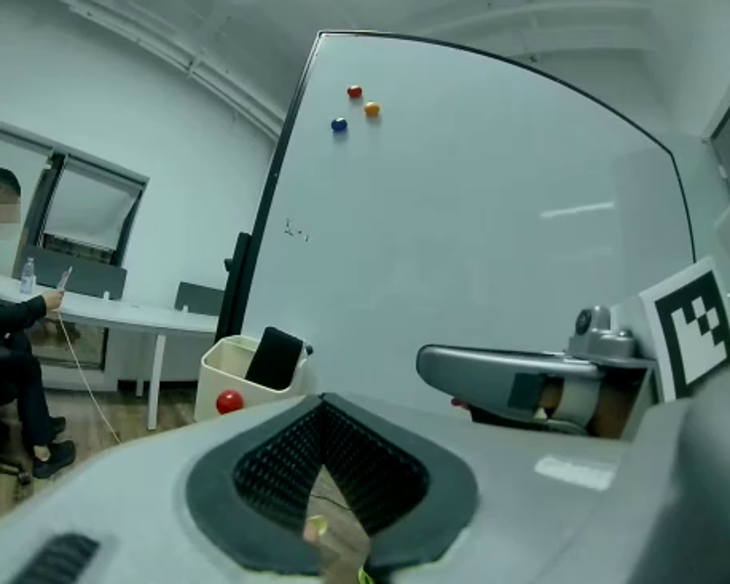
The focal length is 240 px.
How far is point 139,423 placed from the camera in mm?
1049

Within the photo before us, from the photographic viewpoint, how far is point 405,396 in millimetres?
349

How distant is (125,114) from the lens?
1018 mm

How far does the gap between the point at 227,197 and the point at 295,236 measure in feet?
7.206

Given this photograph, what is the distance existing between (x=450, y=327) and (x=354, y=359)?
14.8 centimetres

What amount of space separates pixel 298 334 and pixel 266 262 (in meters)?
0.125

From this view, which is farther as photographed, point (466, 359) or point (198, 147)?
point (198, 147)

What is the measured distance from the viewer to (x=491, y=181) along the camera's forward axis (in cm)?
38.2

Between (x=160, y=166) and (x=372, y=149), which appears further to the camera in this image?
(x=160, y=166)

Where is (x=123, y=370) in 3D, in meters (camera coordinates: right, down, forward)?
(-1.885, 0.681, 1.288)

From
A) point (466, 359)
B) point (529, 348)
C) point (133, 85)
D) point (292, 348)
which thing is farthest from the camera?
point (133, 85)

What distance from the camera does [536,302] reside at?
367 millimetres

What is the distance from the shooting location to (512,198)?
14.98 inches

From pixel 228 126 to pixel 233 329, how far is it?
99.77 inches

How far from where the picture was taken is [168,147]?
140.9 cm

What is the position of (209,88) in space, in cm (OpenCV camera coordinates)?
(-127.9, -182.7, 142.9)

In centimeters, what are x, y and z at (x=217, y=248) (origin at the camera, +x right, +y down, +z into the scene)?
(-138.7, -41.9, 198.3)

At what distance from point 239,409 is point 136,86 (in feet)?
8.447

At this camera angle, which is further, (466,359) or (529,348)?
(529,348)

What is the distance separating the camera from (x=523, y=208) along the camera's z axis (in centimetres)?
38.0

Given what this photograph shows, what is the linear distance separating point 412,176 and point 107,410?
2.113 meters

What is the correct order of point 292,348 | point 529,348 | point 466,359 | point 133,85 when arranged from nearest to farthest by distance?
1. point 466,359
2. point 292,348
3. point 529,348
4. point 133,85

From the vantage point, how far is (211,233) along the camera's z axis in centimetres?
190.6
